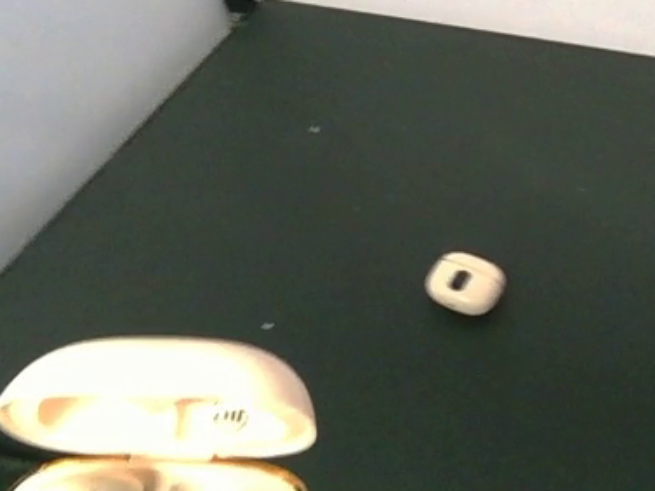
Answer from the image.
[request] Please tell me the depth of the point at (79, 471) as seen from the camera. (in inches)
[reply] Approximately 5.4 inches
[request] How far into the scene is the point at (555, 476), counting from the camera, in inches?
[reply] Approximately 18.6 inches
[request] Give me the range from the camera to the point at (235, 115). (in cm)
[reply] Approximately 79.8 centimeters
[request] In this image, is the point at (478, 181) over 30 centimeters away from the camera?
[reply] Yes
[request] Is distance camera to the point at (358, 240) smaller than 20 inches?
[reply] No
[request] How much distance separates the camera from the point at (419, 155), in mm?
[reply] Approximately 688 millimeters
